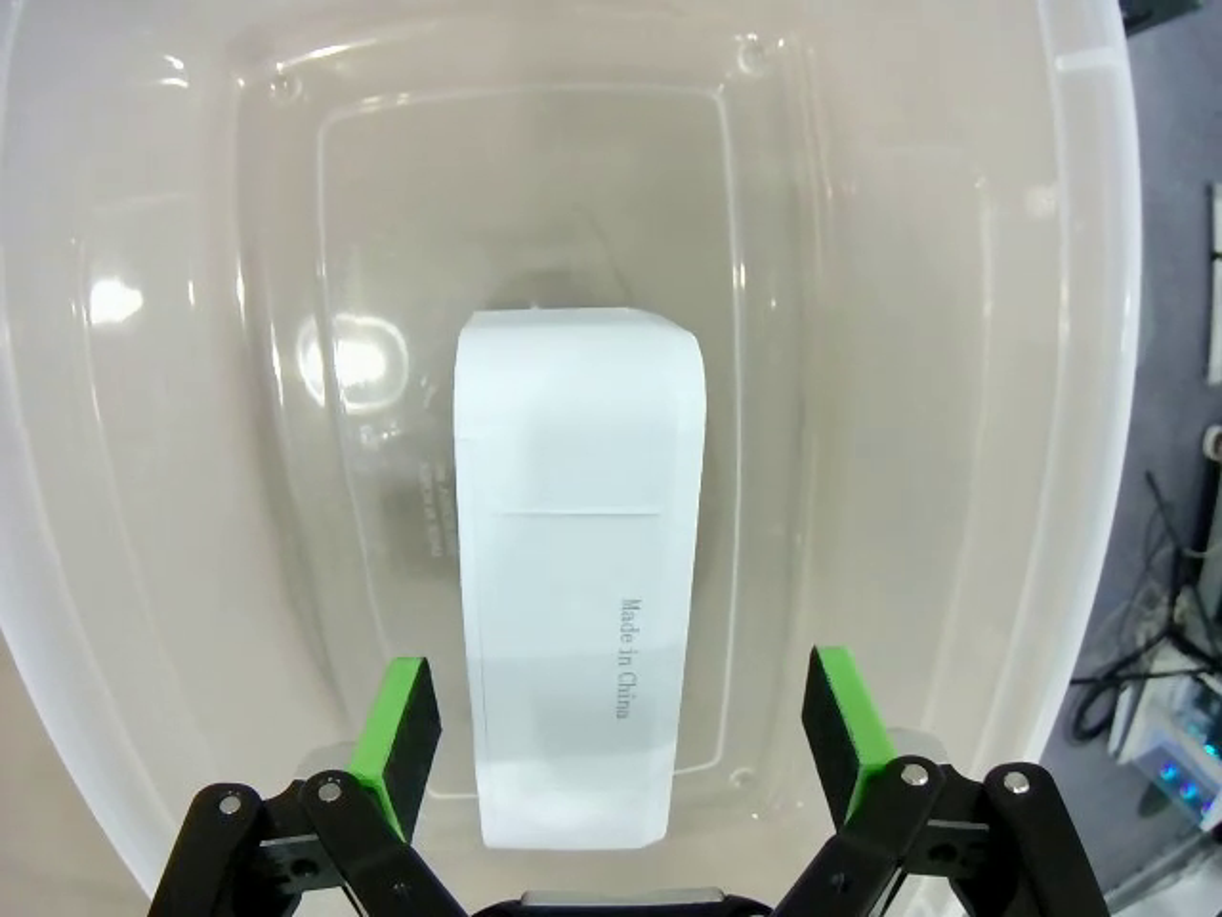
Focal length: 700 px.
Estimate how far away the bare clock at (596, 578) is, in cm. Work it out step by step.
Physical span ~ 4.5 cm
Endpoints: (461, 578), (692, 578)
Span in the image = 692 - 461 = 231 px
Distance from the camera = focal length * physical span / span in the image = 700 * 4.5 / 231 = 13.6 cm
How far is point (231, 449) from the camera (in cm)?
18.4
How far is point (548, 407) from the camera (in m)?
0.121
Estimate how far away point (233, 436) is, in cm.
18.3
